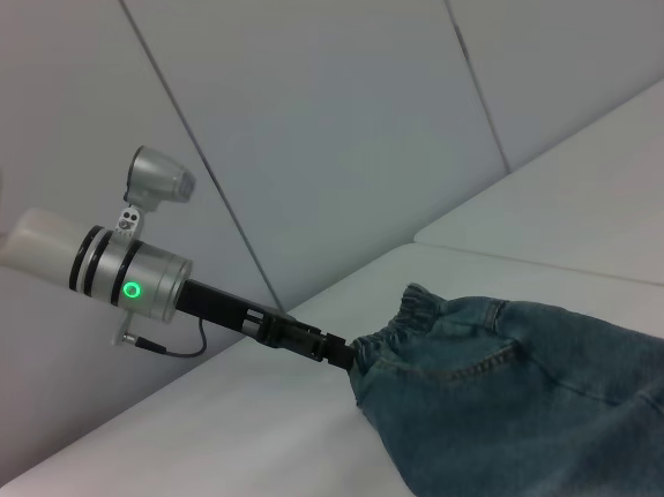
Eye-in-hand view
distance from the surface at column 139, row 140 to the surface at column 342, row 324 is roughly 31 cm
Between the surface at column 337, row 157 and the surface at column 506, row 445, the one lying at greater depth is the surface at column 337, row 157.
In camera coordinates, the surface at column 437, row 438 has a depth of 50 cm.
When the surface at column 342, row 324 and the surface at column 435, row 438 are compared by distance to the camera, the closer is the surface at column 435, row 438.
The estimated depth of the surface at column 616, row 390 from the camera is 47 cm.
